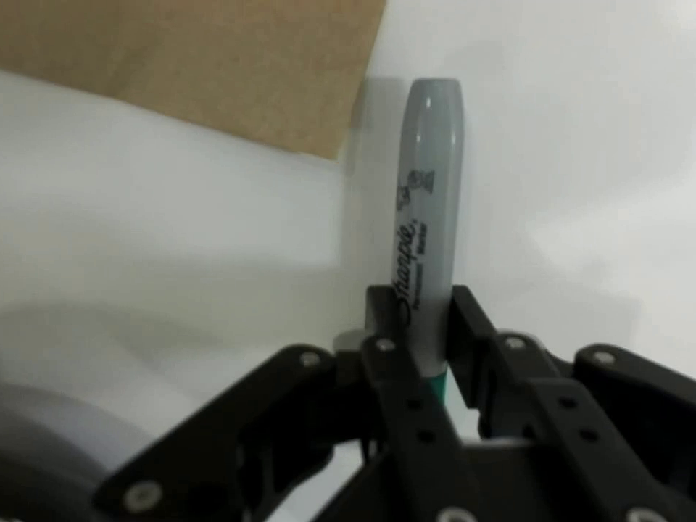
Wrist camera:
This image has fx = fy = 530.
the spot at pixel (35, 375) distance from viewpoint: 19.4 centimeters
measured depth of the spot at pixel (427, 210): 14.7 centimeters
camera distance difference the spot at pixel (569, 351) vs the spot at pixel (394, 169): 2.5 centimeters
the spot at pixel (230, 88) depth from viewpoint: 15.6 centimeters
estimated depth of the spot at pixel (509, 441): 9.9 centimeters
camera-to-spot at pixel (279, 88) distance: 15.6 centimeters
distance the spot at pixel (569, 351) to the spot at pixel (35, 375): 19.5 centimeters
